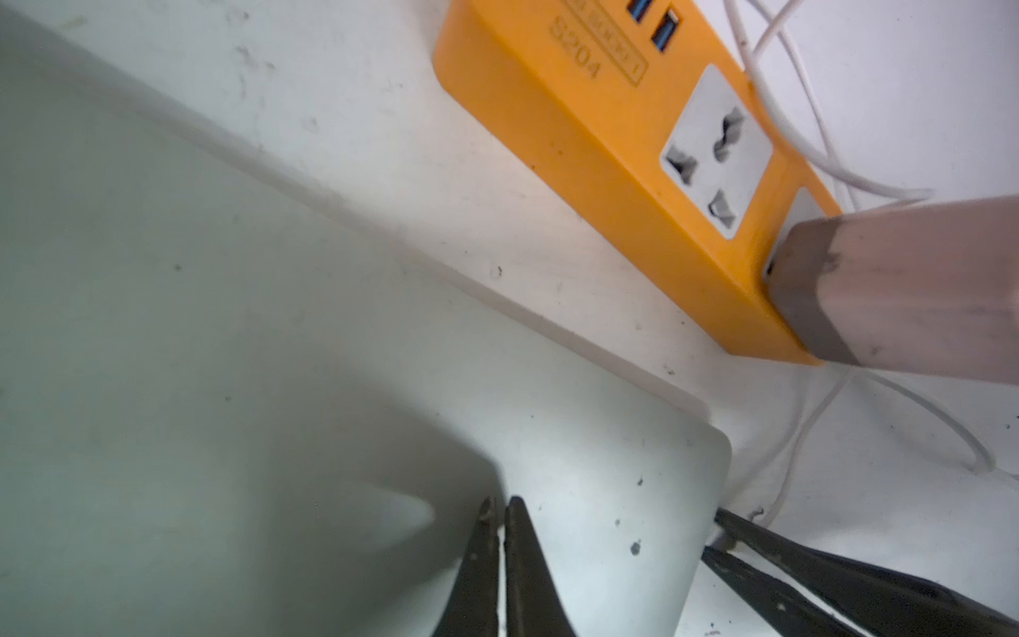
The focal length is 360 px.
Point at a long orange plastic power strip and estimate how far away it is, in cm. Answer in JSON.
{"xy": [595, 148], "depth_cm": 9.1}
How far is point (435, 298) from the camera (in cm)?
9.4
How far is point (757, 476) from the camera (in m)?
0.15
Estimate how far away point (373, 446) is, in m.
0.09
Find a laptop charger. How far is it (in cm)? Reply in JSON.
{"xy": [910, 286], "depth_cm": 8.4}
